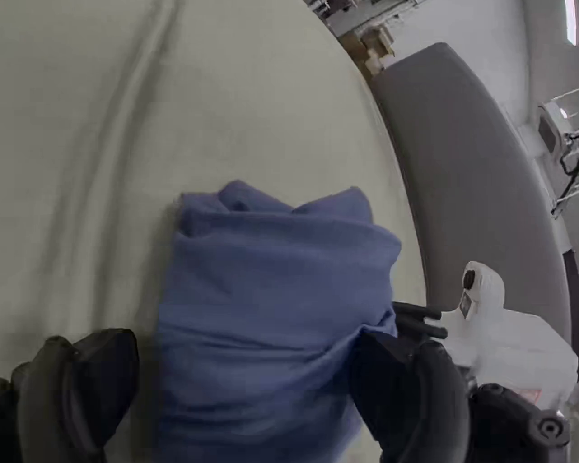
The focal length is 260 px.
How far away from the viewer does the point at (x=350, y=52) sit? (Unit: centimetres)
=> 473 centimetres
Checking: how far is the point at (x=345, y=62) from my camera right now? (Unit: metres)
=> 0.81 metres
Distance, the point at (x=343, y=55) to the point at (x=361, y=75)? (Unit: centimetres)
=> 22 centimetres
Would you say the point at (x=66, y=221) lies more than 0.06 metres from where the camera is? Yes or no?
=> Yes
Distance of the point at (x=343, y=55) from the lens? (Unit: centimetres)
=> 86 centimetres
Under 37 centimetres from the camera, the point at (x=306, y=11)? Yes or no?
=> No
